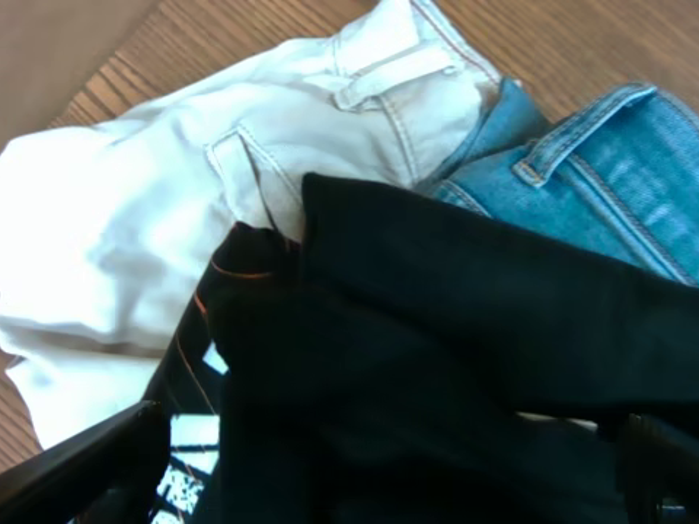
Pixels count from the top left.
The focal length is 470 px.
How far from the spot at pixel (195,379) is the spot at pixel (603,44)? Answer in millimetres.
264 mm
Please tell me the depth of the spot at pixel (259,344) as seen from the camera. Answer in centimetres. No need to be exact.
13 cm
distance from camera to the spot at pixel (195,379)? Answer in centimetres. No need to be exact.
14 cm
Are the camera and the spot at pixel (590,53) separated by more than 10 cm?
yes
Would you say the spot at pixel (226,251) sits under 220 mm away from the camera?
yes
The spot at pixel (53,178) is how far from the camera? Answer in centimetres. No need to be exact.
21 cm
